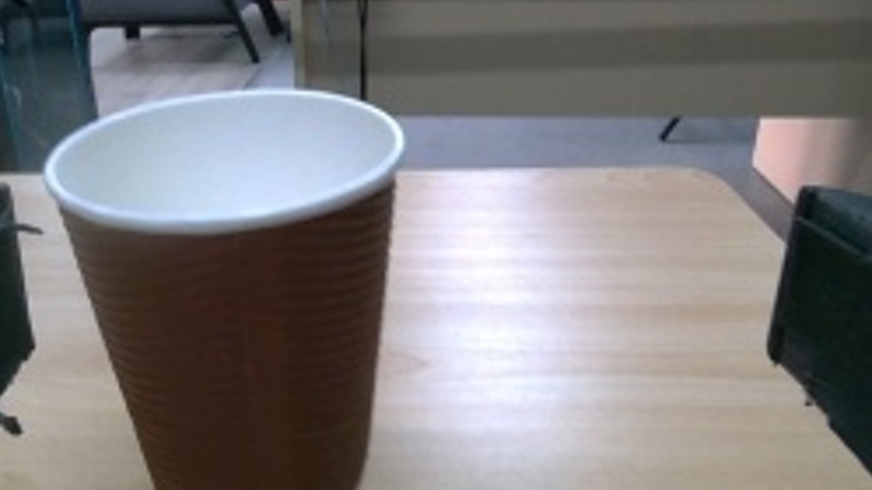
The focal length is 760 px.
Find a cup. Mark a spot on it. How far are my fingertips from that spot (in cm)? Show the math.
Where the fingertips would meet: at (393, 225), depth ~ 11.2 cm
Cup: at (229, 306), depth ~ 16.1 cm
Ahead = object depth - fingertip depth = 16.1 - 11.2 = 4.9 cm
Right of the fingertips ~ -3.1 cm
Down from the fingertips ~ 2.1 cm
Distance = sqrt(ahead**2 + right**2 + down**2) = sqrt(4.9**2 + (-3.1)**2 + 2.1**2) = 6.2 cm
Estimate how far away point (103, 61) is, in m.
3.456
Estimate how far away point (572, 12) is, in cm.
140.9
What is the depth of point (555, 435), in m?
0.244
